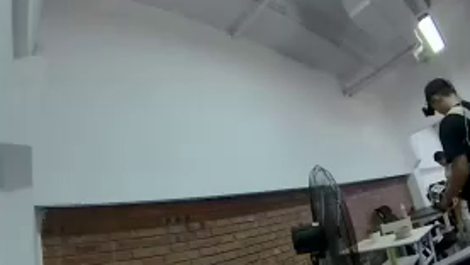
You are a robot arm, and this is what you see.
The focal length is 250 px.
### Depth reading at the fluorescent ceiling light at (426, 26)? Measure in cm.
255.2 cm

